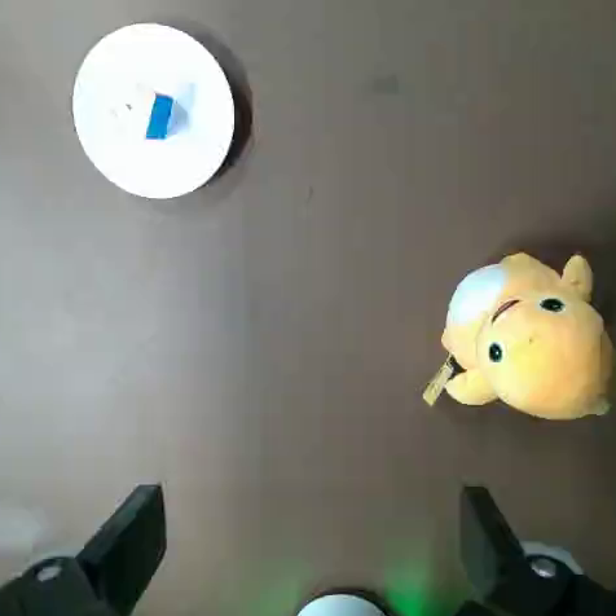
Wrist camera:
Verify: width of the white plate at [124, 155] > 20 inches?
nope
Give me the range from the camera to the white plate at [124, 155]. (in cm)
57.9 centimetres
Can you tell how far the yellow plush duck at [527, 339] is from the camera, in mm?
403 millimetres
